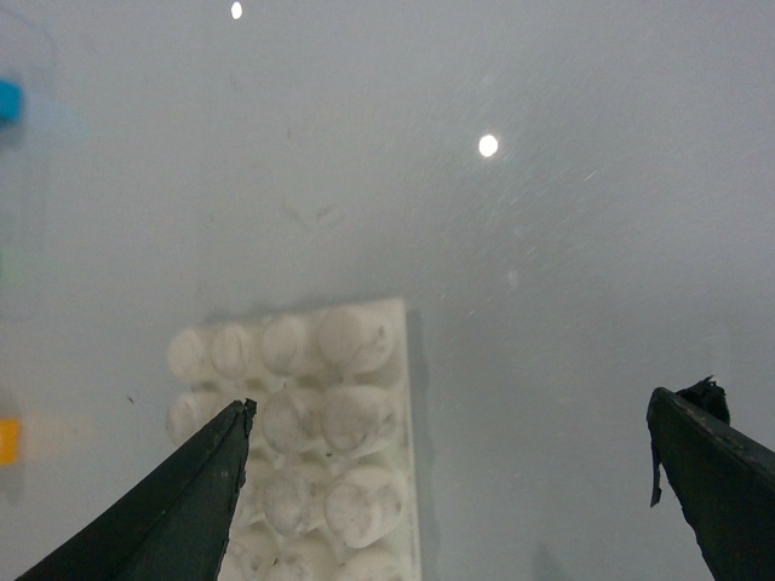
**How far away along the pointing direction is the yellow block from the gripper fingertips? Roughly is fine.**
Around 18 cm

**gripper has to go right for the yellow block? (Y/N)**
N

